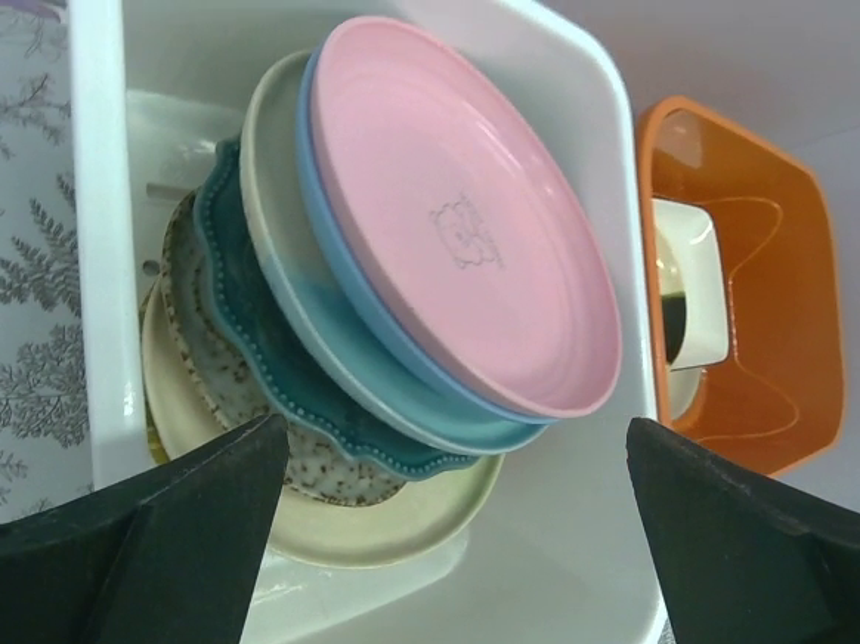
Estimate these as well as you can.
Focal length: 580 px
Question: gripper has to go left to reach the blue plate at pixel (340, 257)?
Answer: yes

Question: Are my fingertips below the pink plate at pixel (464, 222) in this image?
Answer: yes

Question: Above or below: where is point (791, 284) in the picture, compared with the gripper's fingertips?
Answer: above

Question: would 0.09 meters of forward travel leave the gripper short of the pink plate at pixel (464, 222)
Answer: yes

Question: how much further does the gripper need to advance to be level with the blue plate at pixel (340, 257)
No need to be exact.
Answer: 7 centimeters

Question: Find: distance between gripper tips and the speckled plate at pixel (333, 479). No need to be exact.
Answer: 15 centimeters

